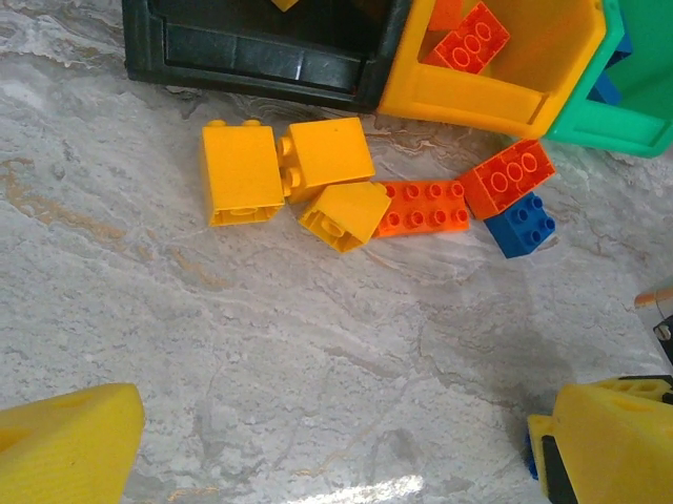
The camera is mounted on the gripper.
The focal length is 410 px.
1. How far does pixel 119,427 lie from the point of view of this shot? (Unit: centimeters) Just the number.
8.5
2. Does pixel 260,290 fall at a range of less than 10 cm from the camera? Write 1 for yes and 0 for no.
0
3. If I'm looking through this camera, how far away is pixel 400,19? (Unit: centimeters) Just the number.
19.1
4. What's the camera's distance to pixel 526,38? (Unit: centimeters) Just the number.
26.6
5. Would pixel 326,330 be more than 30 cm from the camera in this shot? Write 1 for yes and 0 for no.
0
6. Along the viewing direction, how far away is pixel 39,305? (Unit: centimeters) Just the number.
17.2
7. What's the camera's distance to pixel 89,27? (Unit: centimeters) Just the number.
19.9
